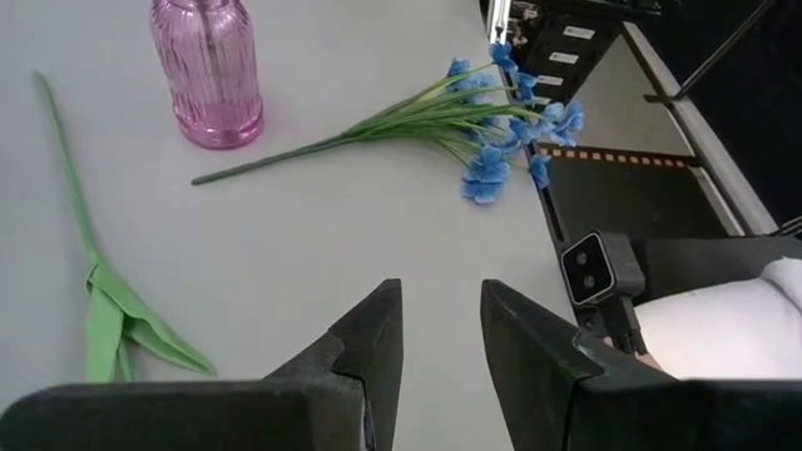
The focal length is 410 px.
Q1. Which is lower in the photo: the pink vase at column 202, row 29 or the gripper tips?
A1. the gripper tips

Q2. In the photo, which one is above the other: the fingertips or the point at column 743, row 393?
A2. the fingertips

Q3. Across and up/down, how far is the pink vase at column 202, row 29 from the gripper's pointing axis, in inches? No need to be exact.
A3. left: 5 inches, up: 3 inches

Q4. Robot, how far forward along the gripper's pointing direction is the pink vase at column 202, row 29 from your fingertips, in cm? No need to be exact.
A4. 17 centimetres

